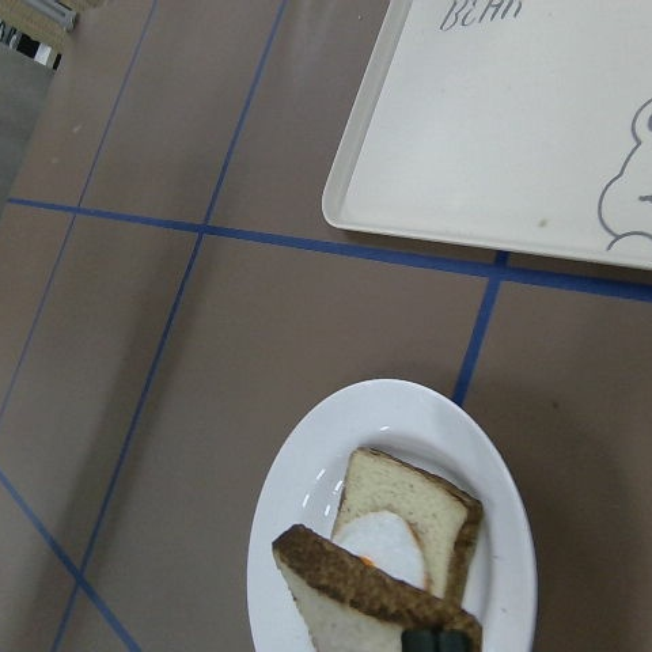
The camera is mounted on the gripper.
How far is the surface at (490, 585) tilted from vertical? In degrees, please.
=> about 59 deg
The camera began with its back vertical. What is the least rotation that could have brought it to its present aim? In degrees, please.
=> about 40 deg
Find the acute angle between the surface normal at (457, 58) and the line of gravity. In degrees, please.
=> about 1 deg
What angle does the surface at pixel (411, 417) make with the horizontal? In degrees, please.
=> about 27 deg
